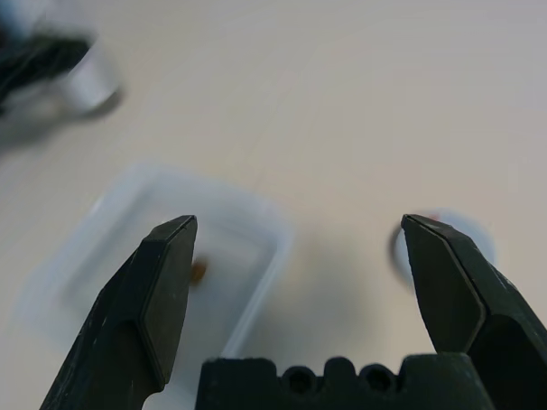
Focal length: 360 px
(1) What is the distance between the camera and the box located at column 227, row 249 (meters)?
Solution: 0.216 m
(2) What is the distance between the camera and the surface at column 452, row 191 (meters)?
Solution: 0.209 m
(3) What is the distance between the camera and the surface at column 368, row 375 (meters)?
Solution: 0.061 m
(4) What is the distance between the camera and the surface at column 214, row 232 (meters)?
Solution: 0.225 m
(5) What is the distance between the camera and the surface at column 235, row 144 (meters)?
Solution: 0.267 m
(6) What is the distance between the camera and the surface at column 236, row 27 (meters)?
Solution: 0.374 m
(7) 0.3 m: is the surface at column 243, row 330 farther than that from the camera? Reply YES or NO.
Solution: NO
